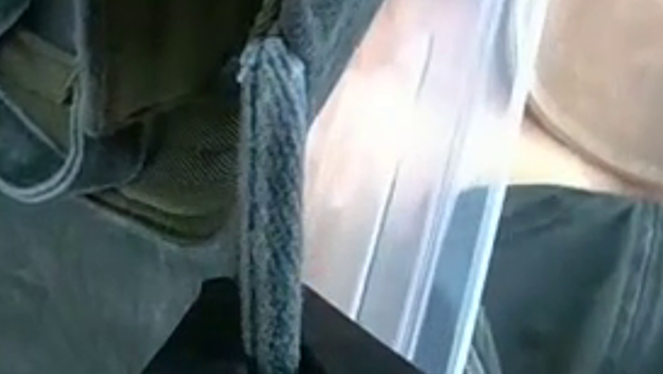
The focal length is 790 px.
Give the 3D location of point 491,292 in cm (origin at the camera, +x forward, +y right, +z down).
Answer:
(31.6, 6.0, 4.1)

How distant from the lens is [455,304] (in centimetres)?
17.3

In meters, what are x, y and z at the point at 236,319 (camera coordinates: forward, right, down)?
(0.091, -0.011, 0.015)

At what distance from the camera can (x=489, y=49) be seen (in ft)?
0.623

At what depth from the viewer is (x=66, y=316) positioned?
166 mm

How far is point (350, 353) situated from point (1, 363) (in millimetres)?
115

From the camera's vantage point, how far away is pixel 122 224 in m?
0.161

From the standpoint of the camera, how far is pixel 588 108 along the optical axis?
34.3 centimetres

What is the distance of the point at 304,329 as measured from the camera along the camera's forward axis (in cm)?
8.8

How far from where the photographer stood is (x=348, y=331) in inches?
3.48

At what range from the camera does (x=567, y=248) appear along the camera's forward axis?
0.316 metres

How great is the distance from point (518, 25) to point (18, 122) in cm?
11.6

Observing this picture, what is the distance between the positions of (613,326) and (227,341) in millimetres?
251

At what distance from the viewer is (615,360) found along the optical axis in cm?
30.5

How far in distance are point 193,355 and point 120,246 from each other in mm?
87

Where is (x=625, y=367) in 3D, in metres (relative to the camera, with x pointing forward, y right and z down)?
(0.305, 0.104, 0.066)
